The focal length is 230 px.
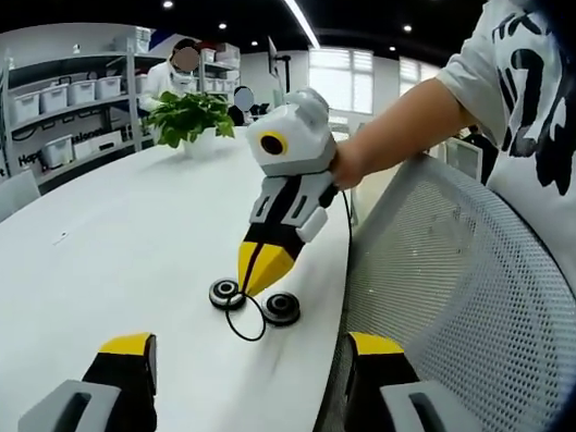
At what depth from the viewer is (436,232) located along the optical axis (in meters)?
0.22

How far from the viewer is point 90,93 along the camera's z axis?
4.432 feet

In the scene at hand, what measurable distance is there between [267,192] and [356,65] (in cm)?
564.6

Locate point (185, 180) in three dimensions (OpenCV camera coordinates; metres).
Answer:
(-0.310, -0.115, 0.655)

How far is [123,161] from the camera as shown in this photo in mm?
986

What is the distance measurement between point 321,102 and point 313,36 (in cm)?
519.9

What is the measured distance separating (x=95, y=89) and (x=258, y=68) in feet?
13.68

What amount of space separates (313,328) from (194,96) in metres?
0.91

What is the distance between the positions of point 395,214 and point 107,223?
580 mm

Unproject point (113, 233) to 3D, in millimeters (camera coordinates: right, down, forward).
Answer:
(-356, 30, 378)

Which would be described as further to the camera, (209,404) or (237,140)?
(237,140)

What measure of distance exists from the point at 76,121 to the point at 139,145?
921mm

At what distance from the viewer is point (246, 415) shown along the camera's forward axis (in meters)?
0.14

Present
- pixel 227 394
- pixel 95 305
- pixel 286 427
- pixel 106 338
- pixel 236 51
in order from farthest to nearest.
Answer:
1. pixel 236 51
2. pixel 95 305
3. pixel 106 338
4. pixel 227 394
5. pixel 286 427

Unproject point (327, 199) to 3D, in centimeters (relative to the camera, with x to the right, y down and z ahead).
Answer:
(3.7, -1.6, 21.6)

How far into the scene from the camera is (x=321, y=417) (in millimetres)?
143

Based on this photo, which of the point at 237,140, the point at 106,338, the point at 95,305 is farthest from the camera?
the point at 237,140

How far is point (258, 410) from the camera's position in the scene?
0.14 metres

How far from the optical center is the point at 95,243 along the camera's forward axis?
0.34 metres

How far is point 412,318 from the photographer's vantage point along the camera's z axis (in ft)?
0.61

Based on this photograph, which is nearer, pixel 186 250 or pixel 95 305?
pixel 95 305

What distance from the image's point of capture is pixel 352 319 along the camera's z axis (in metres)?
0.26

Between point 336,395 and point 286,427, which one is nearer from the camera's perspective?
point 286,427
